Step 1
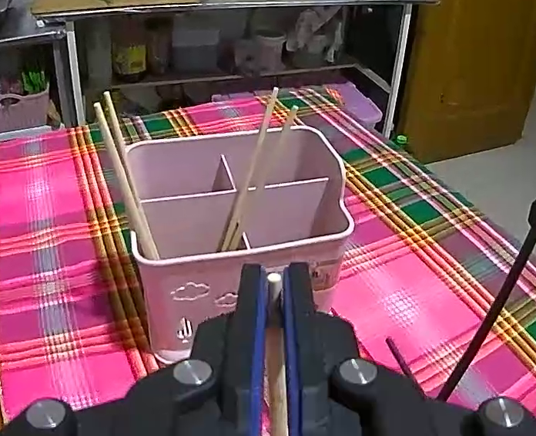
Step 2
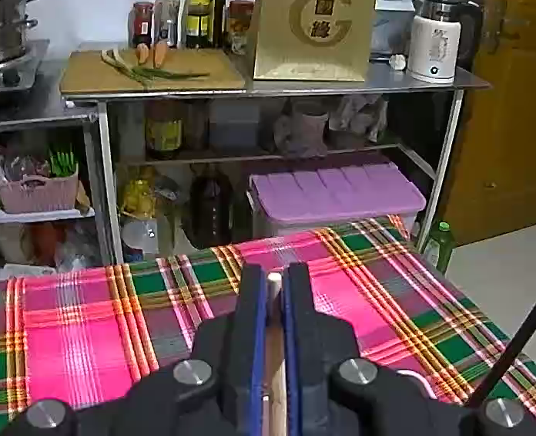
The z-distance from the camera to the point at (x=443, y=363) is 1.6 ft.
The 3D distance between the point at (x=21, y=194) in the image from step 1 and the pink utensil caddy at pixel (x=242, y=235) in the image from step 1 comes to 1.0 ft.
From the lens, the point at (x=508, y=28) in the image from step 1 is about 5.3 ft away.
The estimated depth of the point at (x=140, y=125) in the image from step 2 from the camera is 4.6 ft.
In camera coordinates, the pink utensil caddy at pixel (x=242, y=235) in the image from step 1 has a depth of 1.1 ft.
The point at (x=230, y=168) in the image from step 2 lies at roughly 5.2 ft from the camera.
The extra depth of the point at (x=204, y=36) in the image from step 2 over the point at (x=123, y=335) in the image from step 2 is 2.9 ft.
